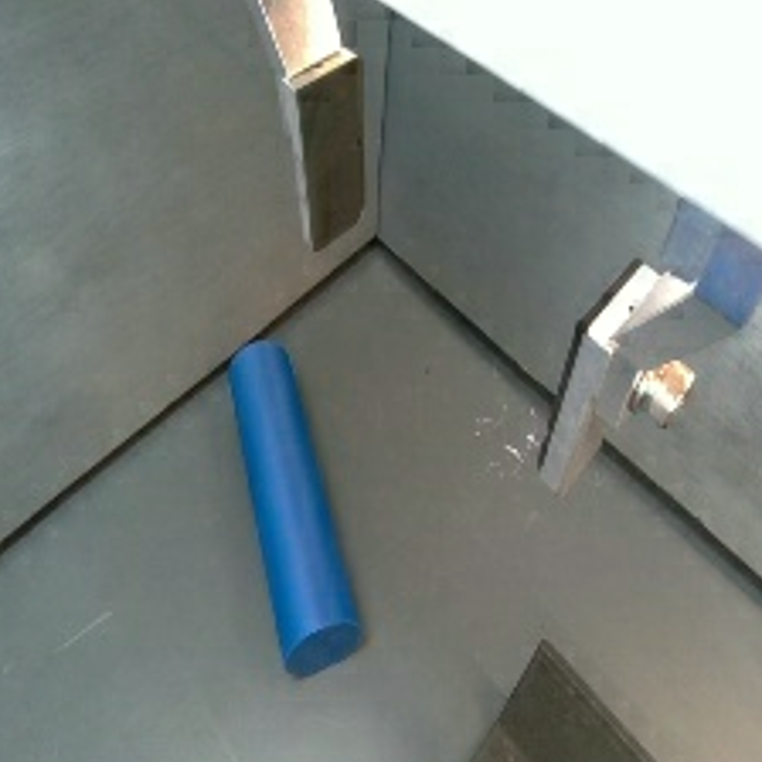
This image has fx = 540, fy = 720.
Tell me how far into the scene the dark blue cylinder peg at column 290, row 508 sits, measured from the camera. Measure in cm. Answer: 27.9 cm
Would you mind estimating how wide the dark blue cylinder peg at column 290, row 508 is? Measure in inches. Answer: 1.4 in
